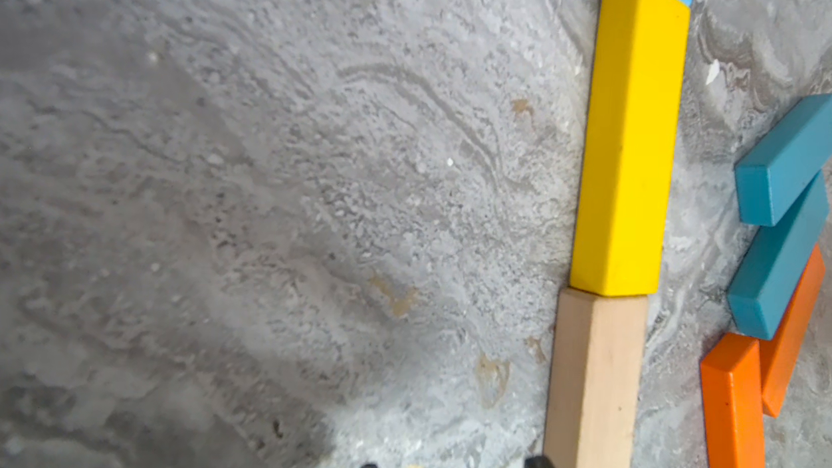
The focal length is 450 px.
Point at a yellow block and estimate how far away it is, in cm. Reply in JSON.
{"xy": [641, 41], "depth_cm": 13.3}
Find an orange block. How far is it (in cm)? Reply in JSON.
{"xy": [729, 365], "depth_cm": 19.8}
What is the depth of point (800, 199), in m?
0.23
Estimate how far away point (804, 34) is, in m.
0.24
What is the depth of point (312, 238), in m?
0.10
